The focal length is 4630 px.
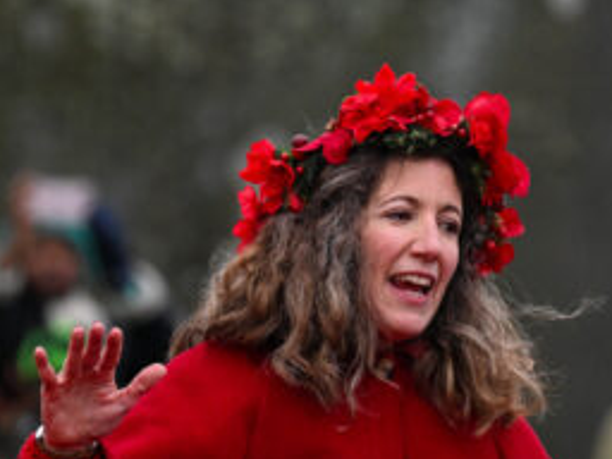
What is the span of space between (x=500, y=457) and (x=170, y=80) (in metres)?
9.09

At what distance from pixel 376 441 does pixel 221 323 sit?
386 millimetres

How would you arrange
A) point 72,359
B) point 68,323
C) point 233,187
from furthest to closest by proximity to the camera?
point 233,187, point 68,323, point 72,359

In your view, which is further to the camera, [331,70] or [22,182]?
[331,70]

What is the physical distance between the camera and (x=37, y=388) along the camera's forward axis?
13105mm

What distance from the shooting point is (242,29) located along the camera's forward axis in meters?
17.4

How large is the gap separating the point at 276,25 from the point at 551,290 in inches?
58.9

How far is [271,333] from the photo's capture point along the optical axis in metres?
8.24

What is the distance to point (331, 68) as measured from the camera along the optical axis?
1724cm

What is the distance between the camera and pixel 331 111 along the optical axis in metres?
17.0

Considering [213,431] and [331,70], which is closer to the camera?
[213,431]

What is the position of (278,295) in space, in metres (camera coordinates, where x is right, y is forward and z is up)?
(-0.05, 8.30, -0.12)

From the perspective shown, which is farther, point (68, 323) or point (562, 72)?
point (562, 72)

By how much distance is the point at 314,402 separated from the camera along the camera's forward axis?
8.08 meters

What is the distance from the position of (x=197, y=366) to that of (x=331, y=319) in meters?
0.25

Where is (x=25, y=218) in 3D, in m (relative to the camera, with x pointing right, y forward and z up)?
(-0.84, 13.85, 0.03)

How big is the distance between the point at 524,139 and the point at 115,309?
149 inches

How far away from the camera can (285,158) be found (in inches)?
337

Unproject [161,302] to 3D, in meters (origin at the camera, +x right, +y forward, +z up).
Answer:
(-0.44, 14.04, -0.22)

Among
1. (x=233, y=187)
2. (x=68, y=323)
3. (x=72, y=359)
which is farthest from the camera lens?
(x=233, y=187)

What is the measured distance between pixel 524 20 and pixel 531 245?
2.98 feet

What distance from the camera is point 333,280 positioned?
8203 mm

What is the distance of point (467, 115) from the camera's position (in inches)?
336
